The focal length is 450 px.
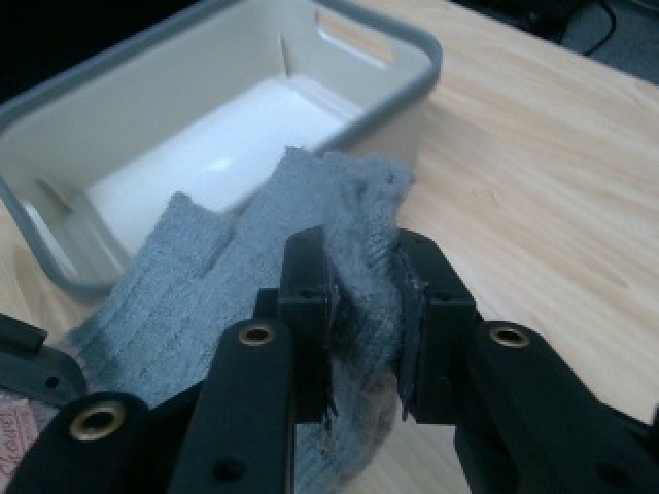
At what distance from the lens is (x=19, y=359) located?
0.356 ft

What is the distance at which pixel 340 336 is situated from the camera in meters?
0.093

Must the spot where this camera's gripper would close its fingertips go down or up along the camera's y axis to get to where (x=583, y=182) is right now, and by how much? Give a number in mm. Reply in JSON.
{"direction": "up", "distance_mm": 55}

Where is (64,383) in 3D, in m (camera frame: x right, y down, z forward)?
(-0.069, 0.036, 0.113)

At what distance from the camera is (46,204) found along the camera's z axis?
322mm

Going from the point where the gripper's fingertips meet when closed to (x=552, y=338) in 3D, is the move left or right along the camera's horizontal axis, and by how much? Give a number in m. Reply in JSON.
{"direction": "right", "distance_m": 0.123}

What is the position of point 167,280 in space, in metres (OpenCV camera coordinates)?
(-0.050, 0.011, 0.137)

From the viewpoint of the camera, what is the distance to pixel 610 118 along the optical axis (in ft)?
1.174

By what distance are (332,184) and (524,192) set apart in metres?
0.245

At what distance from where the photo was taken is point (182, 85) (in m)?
0.362

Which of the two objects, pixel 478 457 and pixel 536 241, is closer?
pixel 478 457

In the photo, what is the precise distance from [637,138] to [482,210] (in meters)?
0.139

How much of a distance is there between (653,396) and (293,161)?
0.759 ft

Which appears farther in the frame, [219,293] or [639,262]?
[639,262]

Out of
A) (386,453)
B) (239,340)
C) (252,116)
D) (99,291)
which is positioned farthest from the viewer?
(252,116)

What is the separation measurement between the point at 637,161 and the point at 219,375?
0.368 meters

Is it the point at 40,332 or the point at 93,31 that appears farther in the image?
the point at 93,31

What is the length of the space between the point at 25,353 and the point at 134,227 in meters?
0.228

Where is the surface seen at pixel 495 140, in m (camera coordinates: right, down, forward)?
(0.129, -0.083, 0.354)

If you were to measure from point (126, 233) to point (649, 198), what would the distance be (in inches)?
14.54

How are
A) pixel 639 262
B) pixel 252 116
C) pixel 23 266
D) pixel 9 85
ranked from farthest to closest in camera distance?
pixel 9 85 → pixel 252 116 → pixel 23 266 → pixel 639 262

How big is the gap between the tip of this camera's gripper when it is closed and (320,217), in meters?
0.018

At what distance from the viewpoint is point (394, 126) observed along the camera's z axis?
0.279 m

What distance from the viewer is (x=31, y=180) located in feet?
1.015

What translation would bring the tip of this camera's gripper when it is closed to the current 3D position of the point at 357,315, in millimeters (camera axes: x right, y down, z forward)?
(1, 5, -21)

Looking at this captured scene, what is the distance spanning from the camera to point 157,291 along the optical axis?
13.6cm

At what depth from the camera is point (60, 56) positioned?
110.5 centimetres
